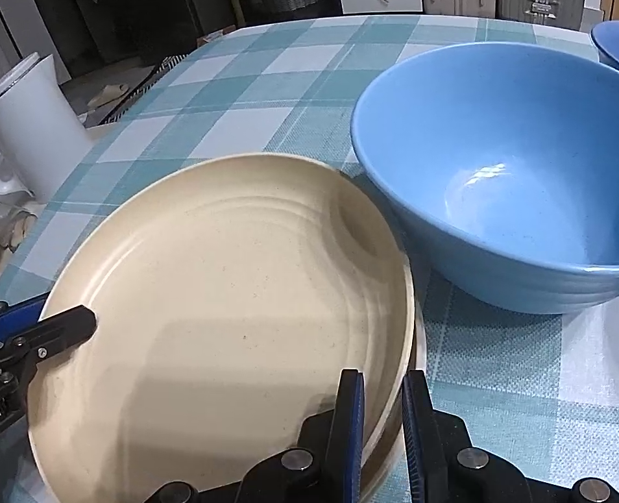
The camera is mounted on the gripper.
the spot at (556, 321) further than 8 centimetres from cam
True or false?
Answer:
True.
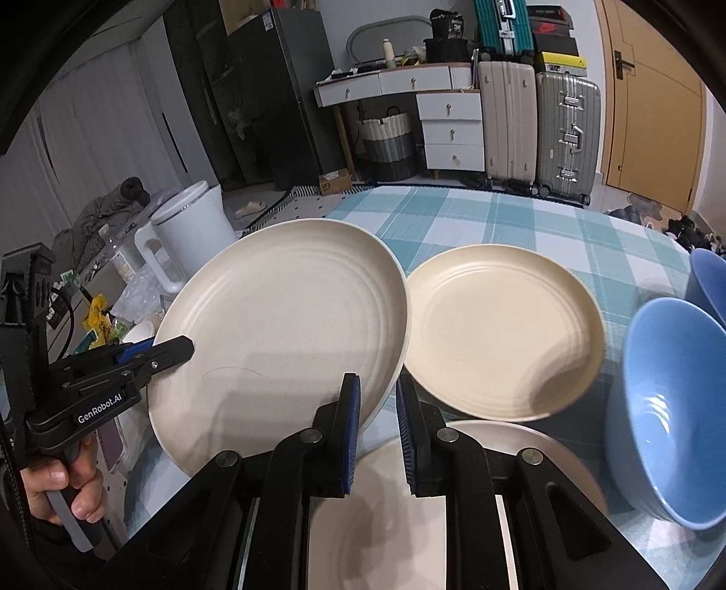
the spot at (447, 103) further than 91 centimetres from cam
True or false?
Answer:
True.
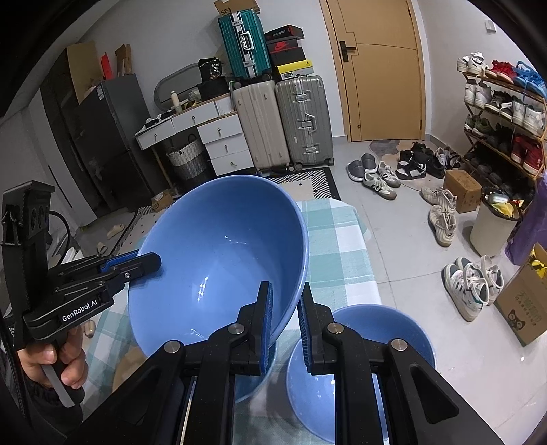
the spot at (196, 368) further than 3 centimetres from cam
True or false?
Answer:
True.
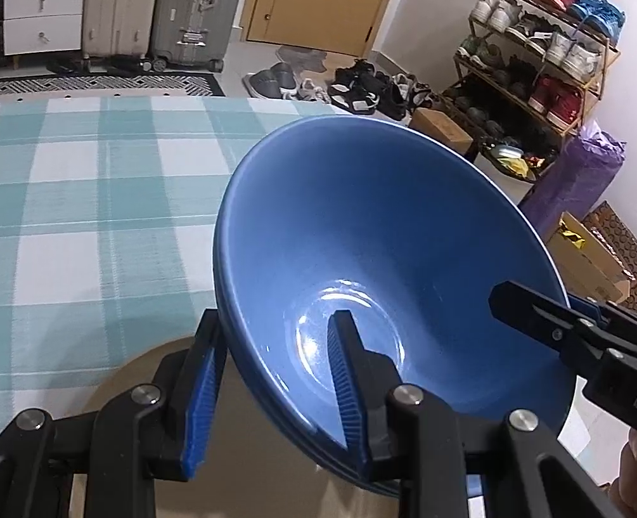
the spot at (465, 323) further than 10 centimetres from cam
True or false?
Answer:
True.
